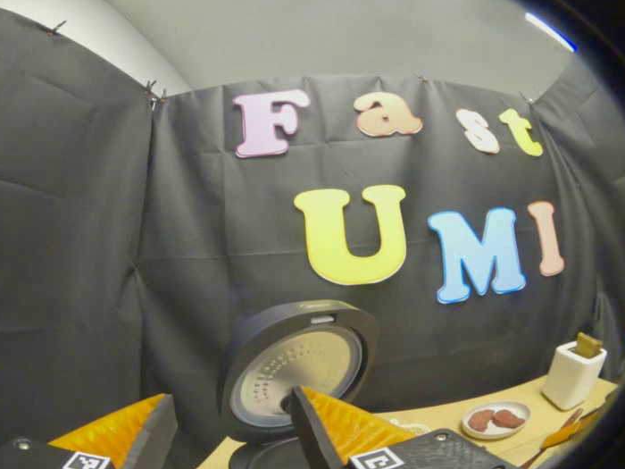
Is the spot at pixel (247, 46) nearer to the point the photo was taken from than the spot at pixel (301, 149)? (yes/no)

No

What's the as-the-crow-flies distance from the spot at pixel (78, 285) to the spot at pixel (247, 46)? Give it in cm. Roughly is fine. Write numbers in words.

Two hundred sixty-two centimetres

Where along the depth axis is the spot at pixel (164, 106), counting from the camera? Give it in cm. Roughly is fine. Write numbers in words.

One hundred two centimetres

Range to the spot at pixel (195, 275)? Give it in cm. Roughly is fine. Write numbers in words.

Eighty-three centimetres

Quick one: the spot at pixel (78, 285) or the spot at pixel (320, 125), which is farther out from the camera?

The spot at pixel (320, 125)

